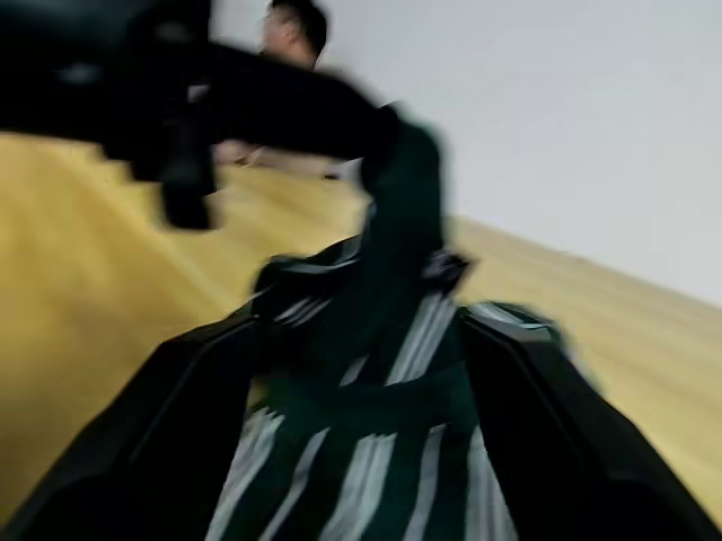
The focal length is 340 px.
Prompt: Point (712, 491) is it farther from camera than point (33, 150)? (yes/no)
Response: no

Prompt: How far away from the viewer does point (512, 342) sit (centimetres)? Reply in plain English.
Response: Close to 7.3 cm.

Prompt: Say the depth of point (273, 435). (Unit: centimetres) Reply in plain English.
Response: I'd estimate 13.7 cm.

Prompt: How far from the camera would you say point (106, 352) is (centimetres)? Reply in plain English.
Response: About 17.3 cm.

